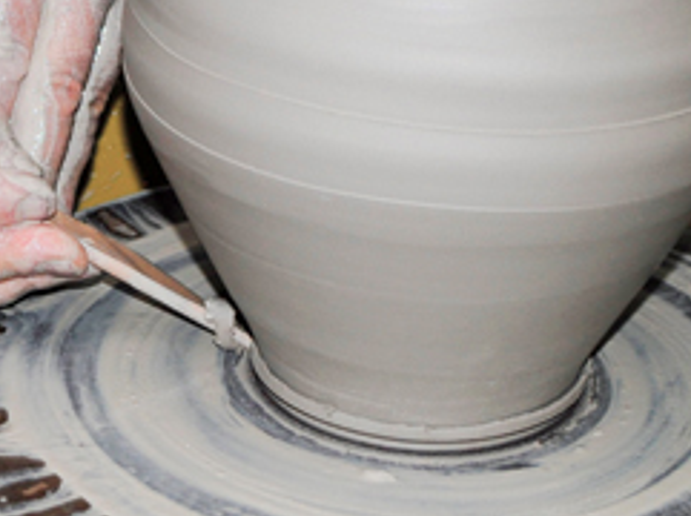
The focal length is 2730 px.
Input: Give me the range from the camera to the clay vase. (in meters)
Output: Approximately 0.804 m.
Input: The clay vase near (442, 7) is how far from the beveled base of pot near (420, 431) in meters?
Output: Approximately 0.164 m.
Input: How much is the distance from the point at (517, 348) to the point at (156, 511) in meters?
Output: Approximately 0.127 m.
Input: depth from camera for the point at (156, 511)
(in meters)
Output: Approximately 0.855 m.
